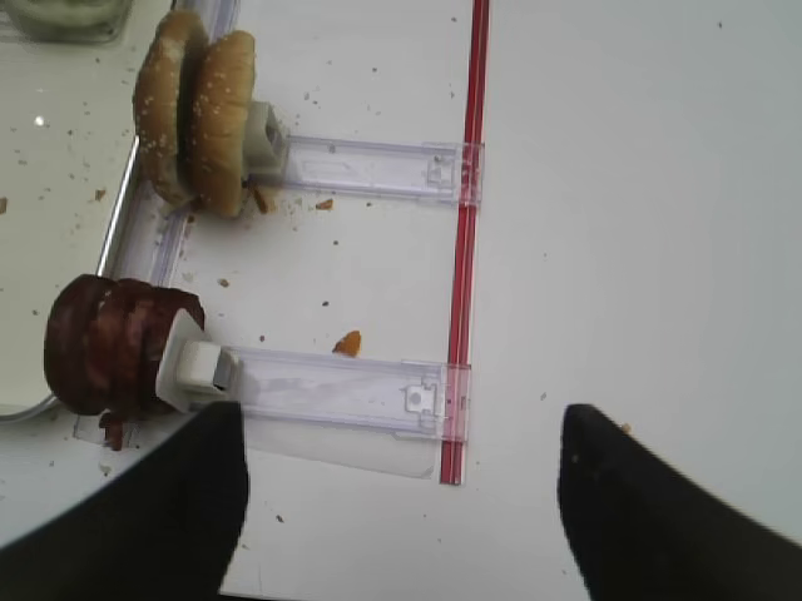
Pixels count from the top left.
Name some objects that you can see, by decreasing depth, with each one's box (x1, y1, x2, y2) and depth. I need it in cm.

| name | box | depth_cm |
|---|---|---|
| brown food crumb | [332, 331, 362, 357] | 32.2 |
| sesame burger bun | [189, 31, 256, 218] | 28.4 |
| sesame burger bun | [133, 10, 208, 207] | 27.1 |
| brown sauced meat patty | [44, 275, 204, 447] | 25.7 |

